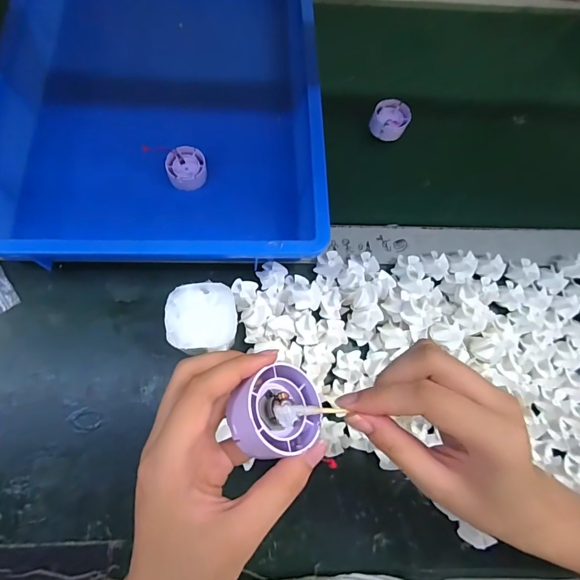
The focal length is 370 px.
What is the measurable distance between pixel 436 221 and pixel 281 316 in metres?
0.292

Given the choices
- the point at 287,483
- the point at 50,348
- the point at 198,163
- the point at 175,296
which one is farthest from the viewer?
the point at 198,163

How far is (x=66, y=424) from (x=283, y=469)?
10.91 inches

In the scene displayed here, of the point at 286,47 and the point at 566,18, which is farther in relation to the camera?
the point at 566,18

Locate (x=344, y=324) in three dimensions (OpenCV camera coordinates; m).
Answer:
(0.056, 0.035, 0.413)

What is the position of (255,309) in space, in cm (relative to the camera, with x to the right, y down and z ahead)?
(-3.7, 1.8, 38.5)

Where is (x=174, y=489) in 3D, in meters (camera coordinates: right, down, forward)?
(-0.056, 0.094, 0.183)

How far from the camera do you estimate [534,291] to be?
0.442m

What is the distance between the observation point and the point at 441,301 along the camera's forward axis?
1.389 feet

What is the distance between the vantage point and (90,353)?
38.7 cm

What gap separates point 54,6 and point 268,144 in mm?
363

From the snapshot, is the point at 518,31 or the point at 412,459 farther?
the point at 518,31

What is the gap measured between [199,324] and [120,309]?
0.113 meters

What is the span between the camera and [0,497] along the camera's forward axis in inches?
13.79

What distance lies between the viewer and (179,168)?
42.9 cm

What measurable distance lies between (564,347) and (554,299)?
0.172ft

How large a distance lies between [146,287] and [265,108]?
0.291 metres

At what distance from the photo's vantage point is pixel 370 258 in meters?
0.433

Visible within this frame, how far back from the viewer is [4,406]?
0.365m

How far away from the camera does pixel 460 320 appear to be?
40.4 cm

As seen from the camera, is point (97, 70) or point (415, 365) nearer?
point (415, 365)

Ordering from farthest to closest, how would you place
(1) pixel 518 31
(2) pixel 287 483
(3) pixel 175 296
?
1. (1) pixel 518 31
2. (3) pixel 175 296
3. (2) pixel 287 483

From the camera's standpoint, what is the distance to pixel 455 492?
21.4 centimetres
